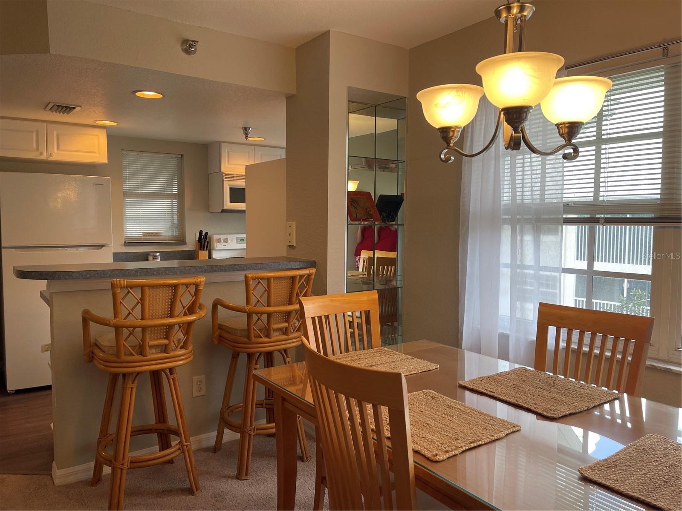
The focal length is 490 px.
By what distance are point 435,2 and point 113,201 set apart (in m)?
3.76

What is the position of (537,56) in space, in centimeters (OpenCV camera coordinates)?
(50, -51, 124)

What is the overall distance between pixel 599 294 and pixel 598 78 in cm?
127

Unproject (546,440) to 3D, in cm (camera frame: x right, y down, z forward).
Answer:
(51, 46, 120)

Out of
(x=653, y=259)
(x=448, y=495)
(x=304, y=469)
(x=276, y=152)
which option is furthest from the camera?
(x=276, y=152)

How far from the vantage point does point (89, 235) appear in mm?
4113

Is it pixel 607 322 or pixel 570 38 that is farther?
pixel 570 38

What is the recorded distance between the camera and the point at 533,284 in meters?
2.49

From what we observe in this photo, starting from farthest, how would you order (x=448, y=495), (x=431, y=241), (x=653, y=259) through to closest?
(x=431, y=241)
(x=653, y=259)
(x=448, y=495)

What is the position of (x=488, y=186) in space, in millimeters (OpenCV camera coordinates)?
(814, -380, 2691)

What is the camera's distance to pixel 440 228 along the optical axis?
3.04m

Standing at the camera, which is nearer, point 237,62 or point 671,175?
point 671,175

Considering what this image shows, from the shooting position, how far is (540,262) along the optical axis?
8.05ft

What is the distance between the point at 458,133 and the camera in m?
1.63

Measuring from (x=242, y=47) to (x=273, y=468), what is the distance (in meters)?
2.38

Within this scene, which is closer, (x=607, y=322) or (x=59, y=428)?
(x=607, y=322)

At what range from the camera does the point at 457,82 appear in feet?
9.52

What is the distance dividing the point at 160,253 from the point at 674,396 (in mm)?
4676

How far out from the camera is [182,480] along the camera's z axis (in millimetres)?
2430

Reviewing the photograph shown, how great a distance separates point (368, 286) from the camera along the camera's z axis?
3.20 meters

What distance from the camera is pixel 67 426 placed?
7.87 feet

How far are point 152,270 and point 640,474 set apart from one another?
7.04 feet

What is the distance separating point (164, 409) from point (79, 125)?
2837 millimetres
